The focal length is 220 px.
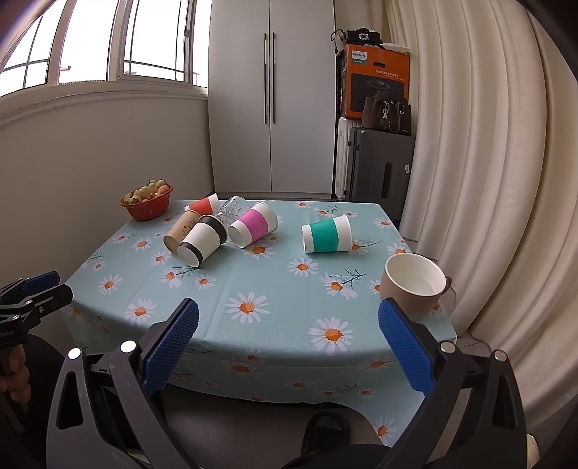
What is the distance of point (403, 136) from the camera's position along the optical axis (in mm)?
1036

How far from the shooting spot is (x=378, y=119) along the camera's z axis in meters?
1.067

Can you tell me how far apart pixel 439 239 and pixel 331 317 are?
40.14 inches

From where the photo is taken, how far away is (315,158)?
164.9cm

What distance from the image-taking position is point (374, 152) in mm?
1116

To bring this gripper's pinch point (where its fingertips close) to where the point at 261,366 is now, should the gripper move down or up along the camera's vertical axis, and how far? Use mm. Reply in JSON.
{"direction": "down", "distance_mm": 142}

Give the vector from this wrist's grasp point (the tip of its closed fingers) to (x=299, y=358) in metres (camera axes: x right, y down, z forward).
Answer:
(0.016, 0.116, 0.126)

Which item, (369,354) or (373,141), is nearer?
(369,354)

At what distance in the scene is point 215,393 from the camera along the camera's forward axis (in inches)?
14.70

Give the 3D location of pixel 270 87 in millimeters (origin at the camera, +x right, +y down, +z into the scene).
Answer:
(-122, -1137, 1371)

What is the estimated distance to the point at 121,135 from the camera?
2.331 feet

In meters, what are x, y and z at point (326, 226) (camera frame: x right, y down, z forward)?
(0.076, -0.025, 0.412)

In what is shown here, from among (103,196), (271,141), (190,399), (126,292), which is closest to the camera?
(126,292)

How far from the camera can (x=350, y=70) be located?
1.047 meters

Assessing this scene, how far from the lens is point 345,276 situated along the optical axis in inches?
14.91

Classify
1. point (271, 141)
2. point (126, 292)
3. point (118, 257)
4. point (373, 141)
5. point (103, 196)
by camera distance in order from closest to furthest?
point (126, 292) < point (118, 257) < point (103, 196) < point (373, 141) < point (271, 141)

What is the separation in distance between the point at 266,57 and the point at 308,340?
1788mm

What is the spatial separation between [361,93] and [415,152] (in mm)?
503

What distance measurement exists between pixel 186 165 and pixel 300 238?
1250 millimetres

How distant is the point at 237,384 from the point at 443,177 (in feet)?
3.774

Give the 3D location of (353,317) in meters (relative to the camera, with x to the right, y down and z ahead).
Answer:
(0.097, 0.113, 0.299)

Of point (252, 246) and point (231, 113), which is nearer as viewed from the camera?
point (252, 246)

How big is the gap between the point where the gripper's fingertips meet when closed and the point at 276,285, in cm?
23.8

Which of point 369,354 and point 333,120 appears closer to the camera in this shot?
point 369,354

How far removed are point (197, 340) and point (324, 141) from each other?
1.635 m

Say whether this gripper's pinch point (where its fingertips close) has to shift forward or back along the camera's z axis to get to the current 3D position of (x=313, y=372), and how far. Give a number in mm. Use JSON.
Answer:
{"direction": "forward", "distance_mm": 143}

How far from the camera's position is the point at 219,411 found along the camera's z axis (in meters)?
0.476
